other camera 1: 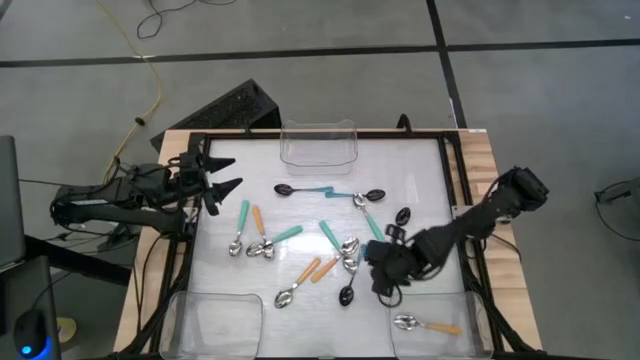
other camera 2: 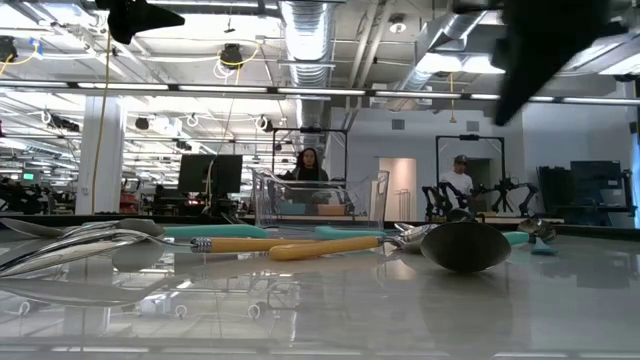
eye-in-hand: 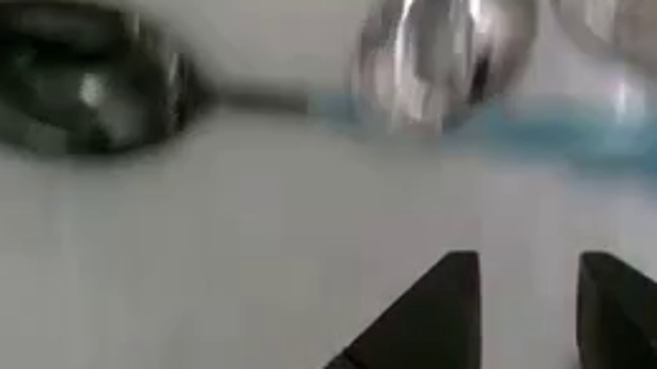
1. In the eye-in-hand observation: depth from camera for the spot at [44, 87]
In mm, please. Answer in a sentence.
It's 206 mm away.
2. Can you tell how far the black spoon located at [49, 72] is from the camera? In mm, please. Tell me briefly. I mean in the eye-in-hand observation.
206 mm or so.
